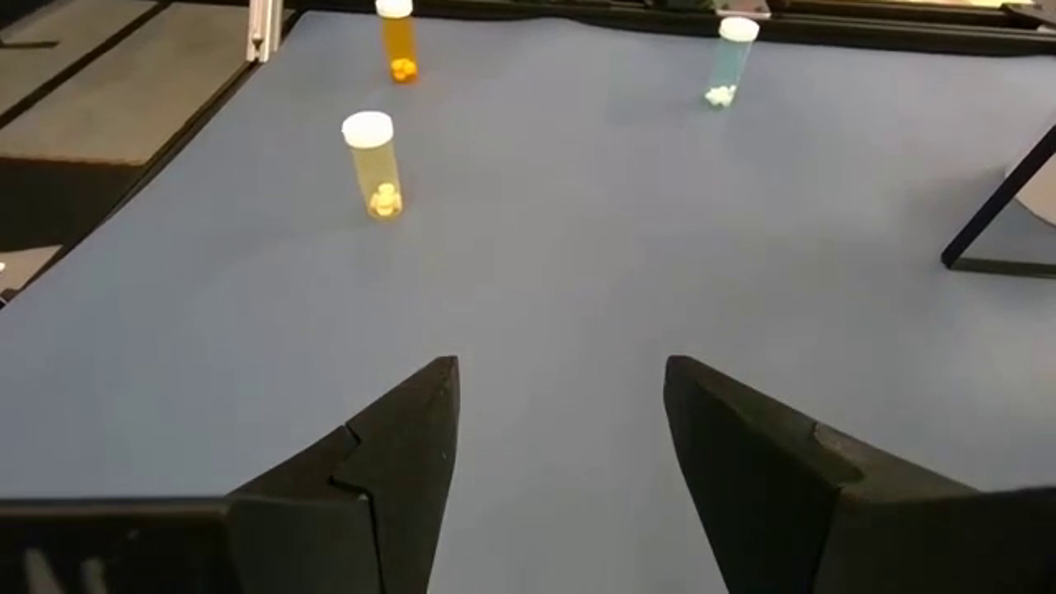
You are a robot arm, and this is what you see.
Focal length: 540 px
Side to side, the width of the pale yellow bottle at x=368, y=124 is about 0.023 m.
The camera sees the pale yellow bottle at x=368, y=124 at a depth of 0.296 m.
